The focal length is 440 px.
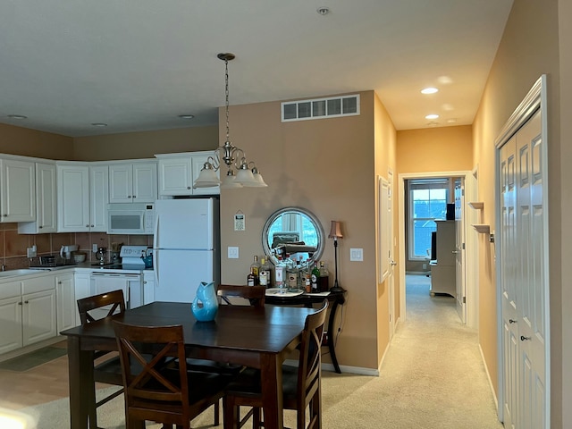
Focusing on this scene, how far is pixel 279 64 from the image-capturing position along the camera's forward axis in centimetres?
334

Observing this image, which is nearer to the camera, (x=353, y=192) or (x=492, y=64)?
(x=492, y=64)

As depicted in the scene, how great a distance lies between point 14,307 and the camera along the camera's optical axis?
4.79m

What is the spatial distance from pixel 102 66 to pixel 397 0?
223cm

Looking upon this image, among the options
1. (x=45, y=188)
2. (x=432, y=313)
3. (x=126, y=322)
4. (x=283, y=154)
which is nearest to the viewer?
(x=126, y=322)

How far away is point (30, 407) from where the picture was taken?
11.6 ft

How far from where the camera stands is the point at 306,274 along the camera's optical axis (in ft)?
13.9

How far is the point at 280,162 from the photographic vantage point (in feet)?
14.4

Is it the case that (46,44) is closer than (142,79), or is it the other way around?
(46,44)

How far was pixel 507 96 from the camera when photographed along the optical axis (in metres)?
2.73

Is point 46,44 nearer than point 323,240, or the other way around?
point 46,44

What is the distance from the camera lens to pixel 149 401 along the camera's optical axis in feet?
7.62

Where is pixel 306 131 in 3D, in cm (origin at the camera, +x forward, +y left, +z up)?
(430, -20, 81)

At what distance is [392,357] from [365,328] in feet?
2.34

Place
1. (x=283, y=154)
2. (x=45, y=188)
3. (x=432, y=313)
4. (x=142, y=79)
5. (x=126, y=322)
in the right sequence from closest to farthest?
1. (x=126, y=322)
2. (x=142, y=79)
3. (x=283, y=154)
4. (x=45, y=188)
5. (x=432, y=313)

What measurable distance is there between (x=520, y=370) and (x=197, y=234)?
3.23 metres

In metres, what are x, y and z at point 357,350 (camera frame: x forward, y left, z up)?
(4.19, -0.68, -1.30)

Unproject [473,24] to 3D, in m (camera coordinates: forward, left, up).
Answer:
(2.69, -1.15, 1.17)

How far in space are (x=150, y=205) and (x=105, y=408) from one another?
2.72 m

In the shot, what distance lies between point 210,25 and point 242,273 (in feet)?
8.48

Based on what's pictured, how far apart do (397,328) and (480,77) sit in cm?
339

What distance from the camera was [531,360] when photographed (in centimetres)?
212

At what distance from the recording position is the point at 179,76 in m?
3.59
